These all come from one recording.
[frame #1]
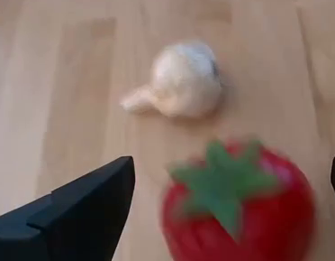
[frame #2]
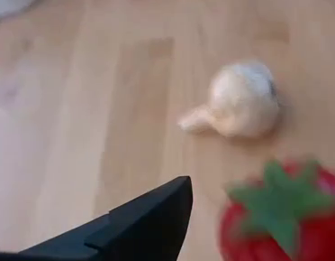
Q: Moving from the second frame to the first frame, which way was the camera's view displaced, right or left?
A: Right.
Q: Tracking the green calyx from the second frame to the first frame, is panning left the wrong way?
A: No.
